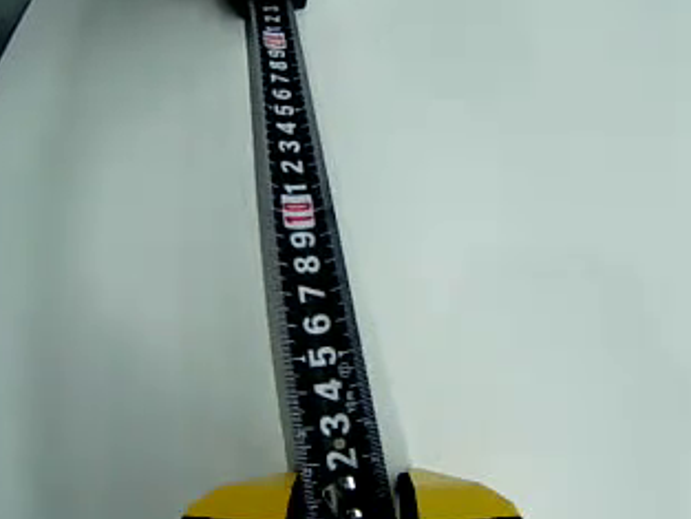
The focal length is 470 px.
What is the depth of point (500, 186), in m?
0.171
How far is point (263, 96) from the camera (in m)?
0.186
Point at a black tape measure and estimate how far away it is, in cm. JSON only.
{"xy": [323, 376], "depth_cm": 13.3}
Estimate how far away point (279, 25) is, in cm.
21.0
